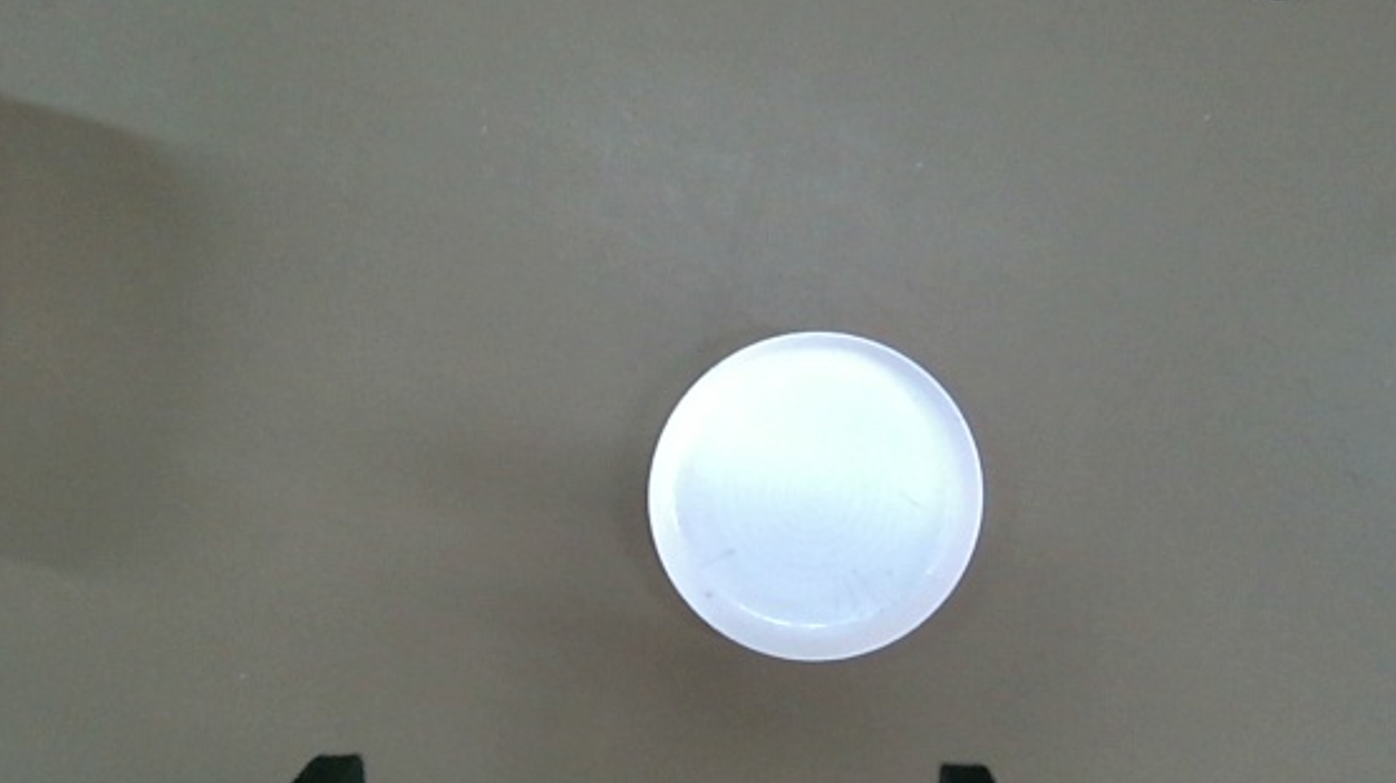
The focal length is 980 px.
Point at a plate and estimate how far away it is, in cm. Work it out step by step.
Position in the image: (815, 497)
Edges: (699, 613), (933, 380)
Size in the image = sqrt((933 - 699)^2 + (613 - 380)^2) = 330 px
True size: about 18.6 cm
Distance = focal length * true size / size in the image = 980 * 18.6 / 330 = 55.2 cm
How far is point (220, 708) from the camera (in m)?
0.58
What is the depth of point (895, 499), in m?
0.56
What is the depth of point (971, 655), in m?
0.57
